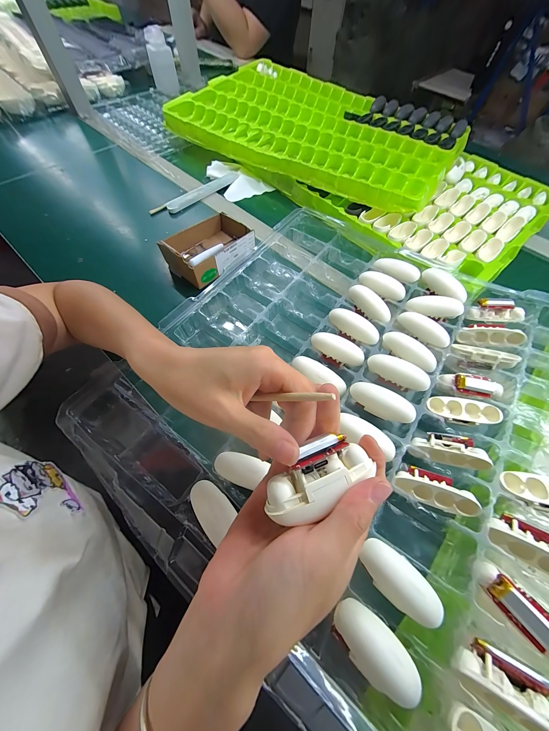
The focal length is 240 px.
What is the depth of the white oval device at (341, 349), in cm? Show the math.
Opposite edges: (311, 337), (364, 361)
Real size ≈ 7.0 cm
Apparent size = sqrt((364 - 311)^2 + (361 - 337)^2) = 58 px
Distance = focal length * real size / apparent size = 240 * 7.0 / 58 = 29.0 cm
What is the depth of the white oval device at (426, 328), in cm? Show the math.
Opposite edges: (400, 314), (448, 345)
Real size ≈ 7.4 cm
Apparent size = sqrt((448 - 400)^2 + (345 - 314)^2) = 57 px
Distance = focal length * real size / apparent size = 240 * 7.4 / 57 = 31.2 cm
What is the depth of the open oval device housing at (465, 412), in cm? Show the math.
Opposite edges: (426, 406), (503, 417)
Real size ≈ 8.2 cm
Apparent size = sqrt((503 - 426)^2 + (417 - 406)^2) = 78 px
Distance = focal length * real size / apparent size = 240 * 8.2 / 78 = 25.2 cm
